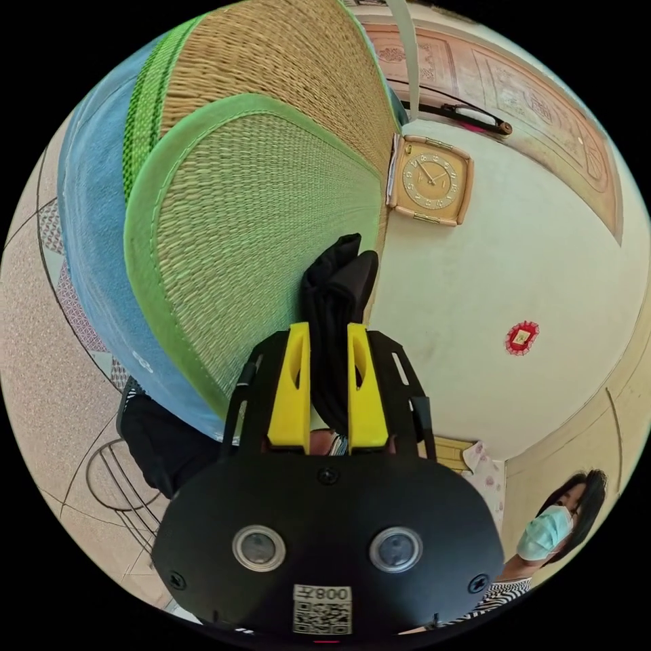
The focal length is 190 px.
1. The point at column 236, row 367 — depth?
1. 38 millimetres 2. 164 millimetres 3. 340 millimetres 4. 79 millimetres
2
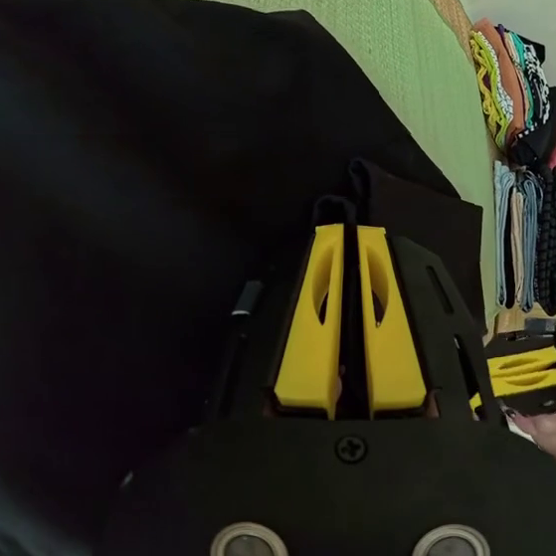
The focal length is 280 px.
2. The point at column 226, row 82 — depth?
1. 244 millimetres 2. 137 millimetres
2
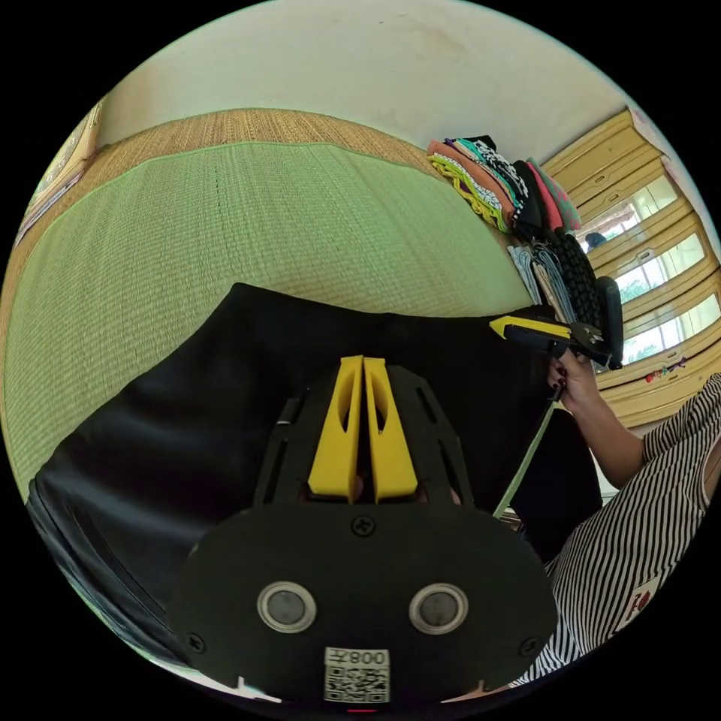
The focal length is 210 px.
3. The point at column 399, row 270 — depth?
1. 599 millimetres 2. 2367 millimetres 3. 301 millimetres 4. 1191 millimetres
3
